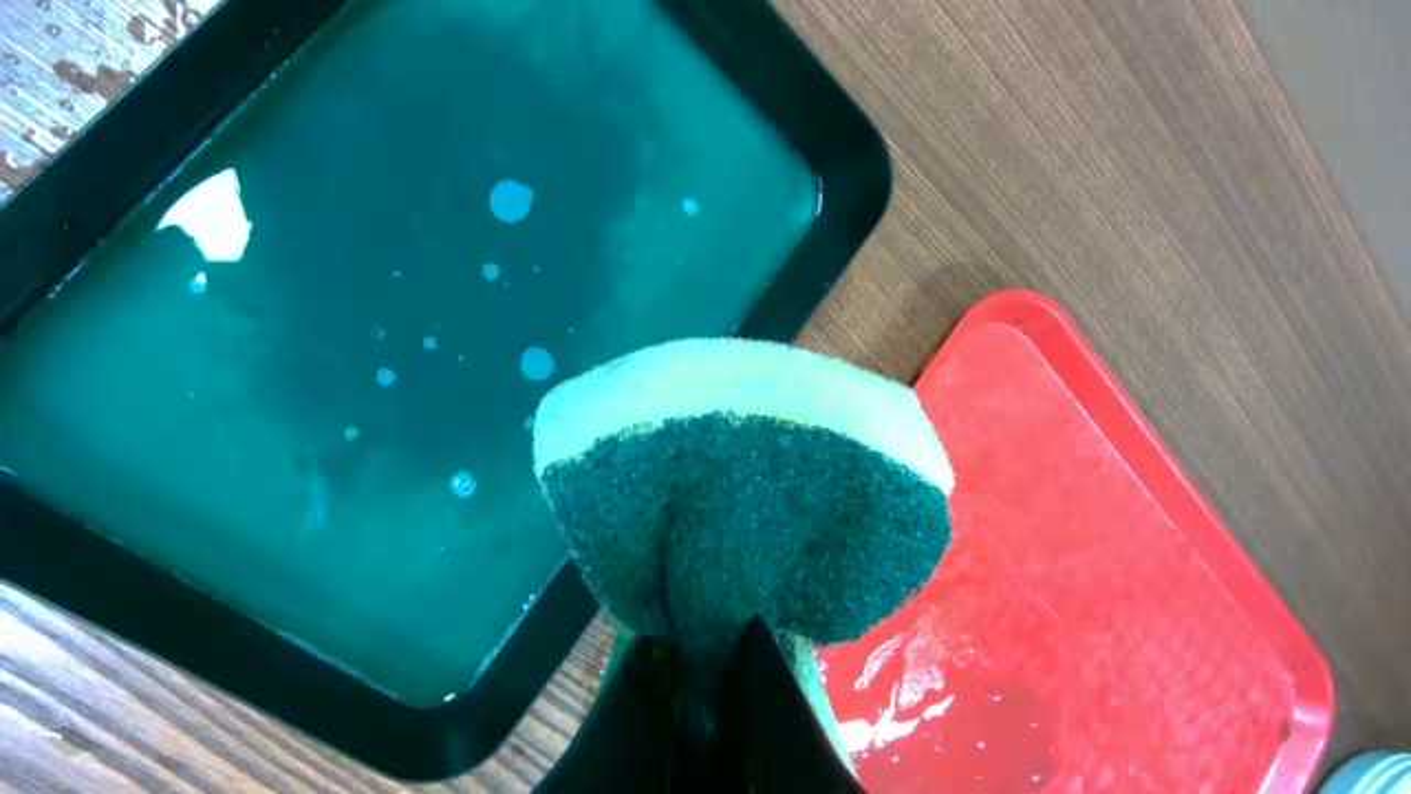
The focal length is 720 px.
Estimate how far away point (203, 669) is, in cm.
19.0
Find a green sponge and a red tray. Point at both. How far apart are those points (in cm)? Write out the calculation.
Green sponge: pixel (741, 466), depth: about 7.6 cm
Red tray: pixel (1094, 662), depth: about 38.0 cm
Difference across the image: about 24.4 cm
Depth difference = 38.0 - 7.6 = 30.4 cm
Straight-line distance = sqrt(difference across the image^2 + depth difference^2) = sqrt(24.4^2 + 30.4^2) = 39.0 cm
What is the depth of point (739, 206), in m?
0.282
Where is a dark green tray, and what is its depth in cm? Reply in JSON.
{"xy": [331, 585], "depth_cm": 23.2}
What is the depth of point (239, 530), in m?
0.221
